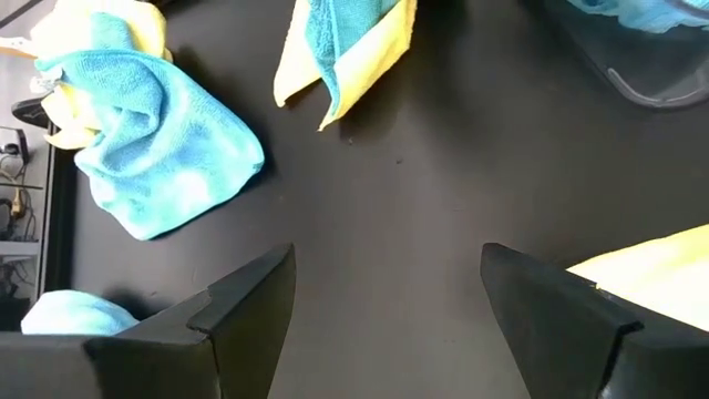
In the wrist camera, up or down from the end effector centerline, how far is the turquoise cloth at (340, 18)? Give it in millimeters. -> 93 up
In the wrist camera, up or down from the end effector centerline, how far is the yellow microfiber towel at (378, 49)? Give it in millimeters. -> 72 up
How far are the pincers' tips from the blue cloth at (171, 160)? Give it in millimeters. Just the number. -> 291
